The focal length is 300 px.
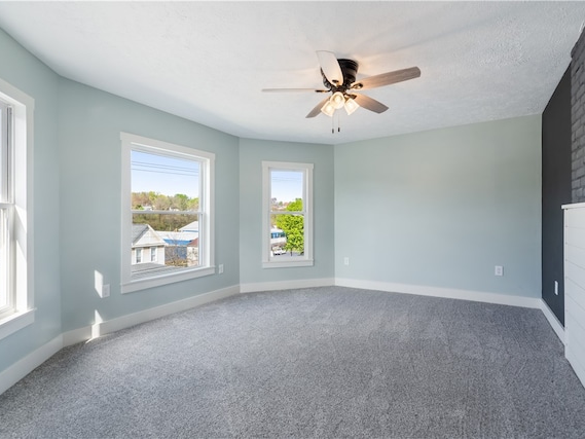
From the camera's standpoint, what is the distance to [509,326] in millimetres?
3000

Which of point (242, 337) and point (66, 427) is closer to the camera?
point (66, 427)

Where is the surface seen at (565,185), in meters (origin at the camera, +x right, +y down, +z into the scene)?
(2.48, -0.31, 2.58)

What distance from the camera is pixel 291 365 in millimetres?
2342

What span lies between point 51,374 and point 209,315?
1548mm

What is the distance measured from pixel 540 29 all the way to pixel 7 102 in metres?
3.71

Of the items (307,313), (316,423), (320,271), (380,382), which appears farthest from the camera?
(320,271)

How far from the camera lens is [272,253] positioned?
486 centimetres

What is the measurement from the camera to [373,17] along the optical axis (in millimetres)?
1835

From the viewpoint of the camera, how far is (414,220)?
172 inches

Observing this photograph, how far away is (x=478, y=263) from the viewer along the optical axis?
3.94 metres

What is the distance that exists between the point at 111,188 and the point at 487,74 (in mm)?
3721

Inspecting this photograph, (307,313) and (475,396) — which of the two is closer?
(475,396)

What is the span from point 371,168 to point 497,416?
12.0ft

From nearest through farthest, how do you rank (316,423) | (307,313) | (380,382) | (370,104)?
(316,423) < (380,382) < (370,104) < (307,313)

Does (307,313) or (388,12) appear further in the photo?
(307,313)

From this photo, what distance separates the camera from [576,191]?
7.41ft

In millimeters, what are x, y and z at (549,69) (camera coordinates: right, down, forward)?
(2201, -1284, 2446)

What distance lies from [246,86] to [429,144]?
2808mm

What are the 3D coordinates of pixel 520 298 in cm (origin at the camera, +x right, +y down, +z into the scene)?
(291, 101, 366)

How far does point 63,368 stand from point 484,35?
393 centimetres

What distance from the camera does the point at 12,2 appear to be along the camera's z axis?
1.81 m

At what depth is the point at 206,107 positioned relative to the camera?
3420 mm
